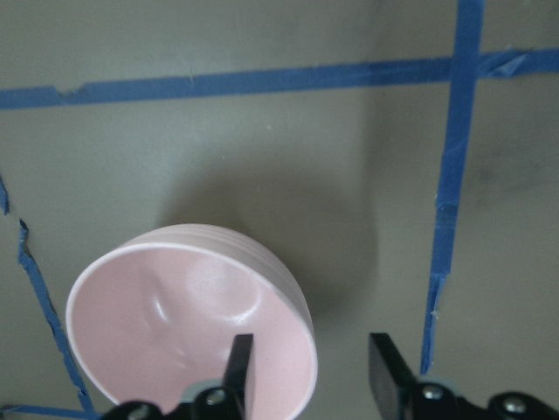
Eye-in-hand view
**Question:** is the point at (467, 93) more distant from the lens than the empty bowl seen at (167, 324)
Return a boolean.
**Answer:** False

**Question:** Guess how far the point at (486, 75) is from the lens. Reply in plain English.
**Answer:** It's roughly 6.6 in from the lens.

**Question:** Compute the depth difference, the point at (281, 344) minus the point at (339, 38). Reply in plain English.
**Answer:** 1.9 in behind.

**Question:** The point at (236, 235) — depth? Reply in plain English.
**Answer:** I'd say 7.3 in.

**Question:** Seen from the camera, which is farther off, the point at (348, 262) or the point at (262, 59)? Reply in plain English.
**Answer:** Farther: the point at (348, 262)

